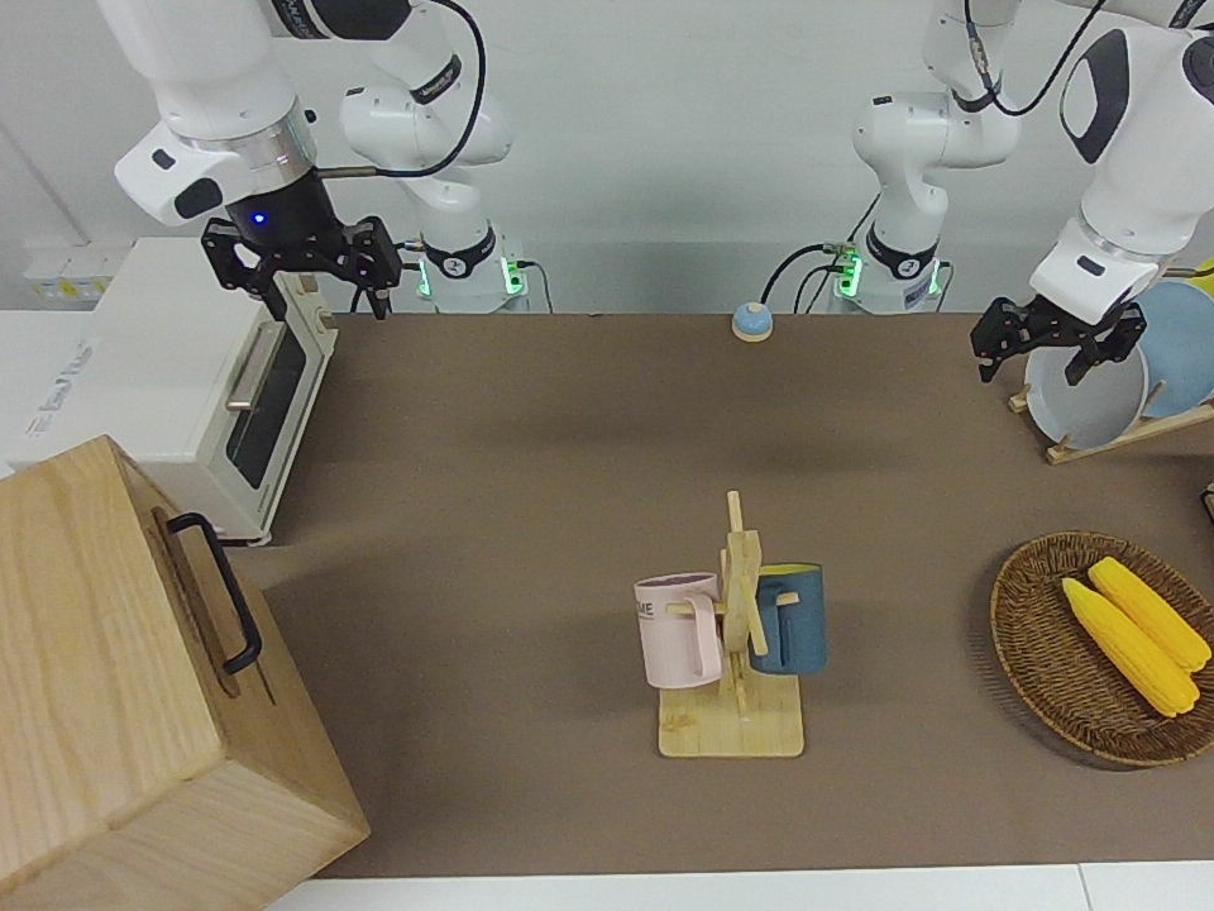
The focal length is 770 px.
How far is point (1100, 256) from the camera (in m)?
0.631
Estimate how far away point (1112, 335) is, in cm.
78.1
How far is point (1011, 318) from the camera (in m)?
0.729
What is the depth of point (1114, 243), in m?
0.621
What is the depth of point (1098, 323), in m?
0.697
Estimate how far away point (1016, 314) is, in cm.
73.5
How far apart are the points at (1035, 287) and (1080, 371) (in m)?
0.199
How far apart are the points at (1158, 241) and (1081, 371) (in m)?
0.212
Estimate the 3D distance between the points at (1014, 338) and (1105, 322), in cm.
8.8
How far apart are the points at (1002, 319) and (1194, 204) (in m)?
0.187
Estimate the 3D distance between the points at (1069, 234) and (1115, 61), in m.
0.130
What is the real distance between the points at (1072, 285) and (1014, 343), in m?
0.139
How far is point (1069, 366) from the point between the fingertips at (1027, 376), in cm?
4.4
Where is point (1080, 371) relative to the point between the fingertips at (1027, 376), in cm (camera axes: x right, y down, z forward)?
4.4, -0.3, -2.5
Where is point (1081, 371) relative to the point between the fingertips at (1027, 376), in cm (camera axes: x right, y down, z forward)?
4.6, -0.3, -2.5
